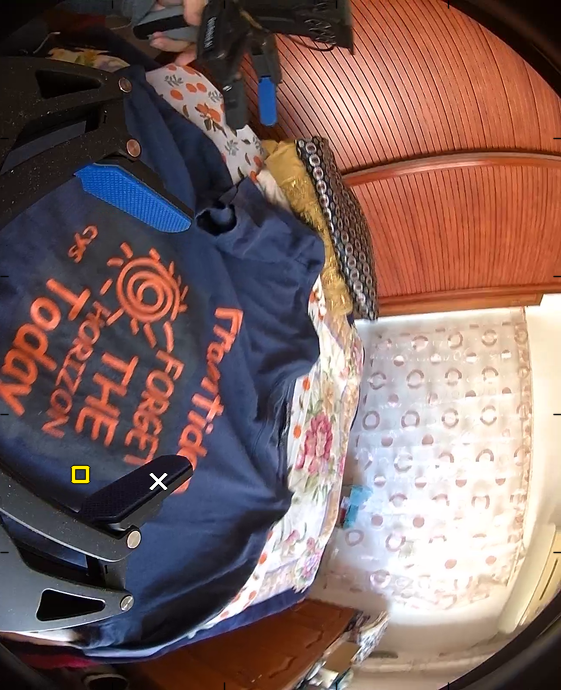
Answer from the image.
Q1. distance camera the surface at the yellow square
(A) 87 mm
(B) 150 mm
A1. (B)

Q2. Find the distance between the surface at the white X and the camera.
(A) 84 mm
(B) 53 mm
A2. (A)

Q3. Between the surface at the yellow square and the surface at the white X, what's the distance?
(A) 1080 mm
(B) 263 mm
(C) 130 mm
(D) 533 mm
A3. (C)

